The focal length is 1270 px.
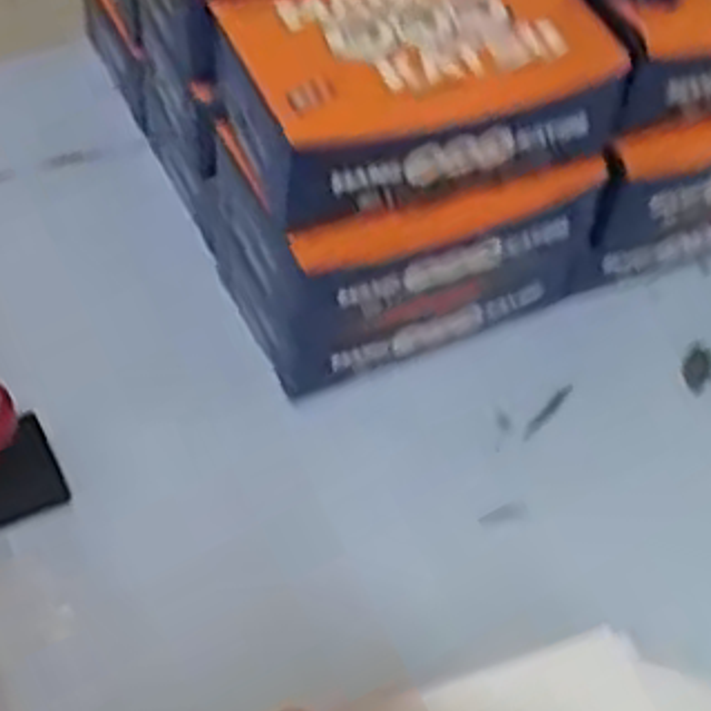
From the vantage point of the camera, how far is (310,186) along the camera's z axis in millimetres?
592

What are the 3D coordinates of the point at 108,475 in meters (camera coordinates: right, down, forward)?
(-0.133, 0.065, 0.677)

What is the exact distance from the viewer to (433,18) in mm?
621

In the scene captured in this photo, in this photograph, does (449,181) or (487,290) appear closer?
(449,181)

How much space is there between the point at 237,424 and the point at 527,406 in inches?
6.40

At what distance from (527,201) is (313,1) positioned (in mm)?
142

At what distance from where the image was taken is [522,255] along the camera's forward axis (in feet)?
2.17

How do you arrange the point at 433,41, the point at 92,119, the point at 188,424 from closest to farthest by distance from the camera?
the point at 433,41 → the point at 188,424 → the point at 92,119

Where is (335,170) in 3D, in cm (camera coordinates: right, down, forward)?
(-0.9, -8.3, 58.4)

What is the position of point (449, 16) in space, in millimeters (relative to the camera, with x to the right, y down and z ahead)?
(45, -161, 624)

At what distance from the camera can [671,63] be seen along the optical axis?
623 mm

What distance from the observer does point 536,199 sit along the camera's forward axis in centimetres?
64.7

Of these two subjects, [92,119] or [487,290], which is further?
[92,119]

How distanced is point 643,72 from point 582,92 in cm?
3.3

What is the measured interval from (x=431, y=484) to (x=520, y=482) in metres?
0.05

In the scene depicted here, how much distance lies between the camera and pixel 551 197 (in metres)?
0.65

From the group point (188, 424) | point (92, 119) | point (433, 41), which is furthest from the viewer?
point (92, 119)

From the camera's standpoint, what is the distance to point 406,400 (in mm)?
707

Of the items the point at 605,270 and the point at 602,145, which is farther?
the point at 605,270

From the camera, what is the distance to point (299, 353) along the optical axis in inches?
26.00

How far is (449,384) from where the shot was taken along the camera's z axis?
0.71 meters

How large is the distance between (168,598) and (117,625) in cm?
3.0

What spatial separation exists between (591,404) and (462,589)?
137 millimetres
